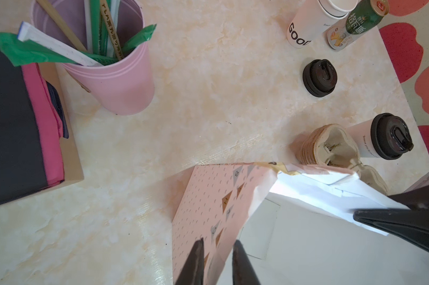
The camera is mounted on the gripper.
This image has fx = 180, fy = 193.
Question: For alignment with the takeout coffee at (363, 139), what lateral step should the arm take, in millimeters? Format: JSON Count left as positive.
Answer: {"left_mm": -311}

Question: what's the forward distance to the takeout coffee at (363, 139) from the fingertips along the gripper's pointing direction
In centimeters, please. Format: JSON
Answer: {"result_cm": 27.4}

